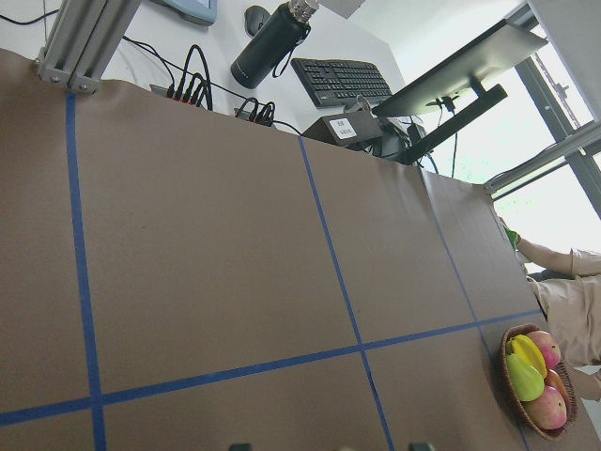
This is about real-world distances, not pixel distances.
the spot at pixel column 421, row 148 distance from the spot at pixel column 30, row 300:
1022 mm
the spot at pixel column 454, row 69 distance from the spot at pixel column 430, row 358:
626 mm
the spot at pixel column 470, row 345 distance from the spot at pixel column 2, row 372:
811 mm
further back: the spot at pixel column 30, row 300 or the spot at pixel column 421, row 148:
the spot at pixel column 421, row 148
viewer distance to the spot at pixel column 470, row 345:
897 mm
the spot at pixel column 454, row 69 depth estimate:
968 mm
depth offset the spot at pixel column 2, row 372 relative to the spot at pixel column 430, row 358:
-413 mm
